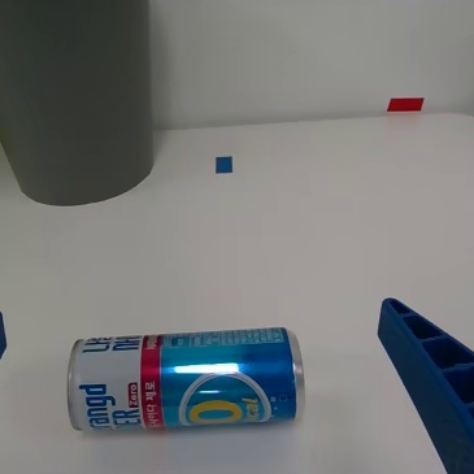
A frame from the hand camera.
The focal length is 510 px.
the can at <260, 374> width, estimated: 0.052 m
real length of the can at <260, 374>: 0.133 m
